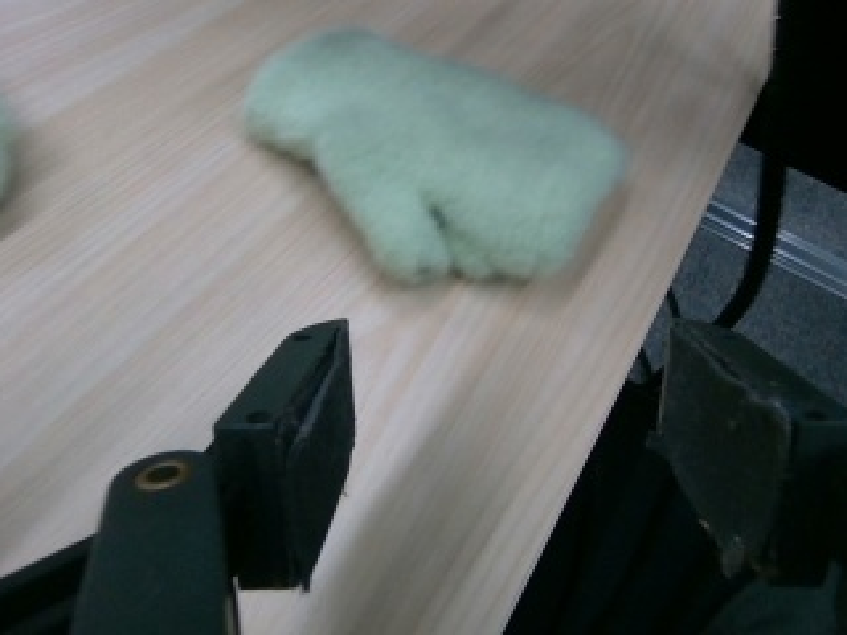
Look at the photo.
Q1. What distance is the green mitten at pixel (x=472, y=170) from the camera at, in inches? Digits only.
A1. 6.7

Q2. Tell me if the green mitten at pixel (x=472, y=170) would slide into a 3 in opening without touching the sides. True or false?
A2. false

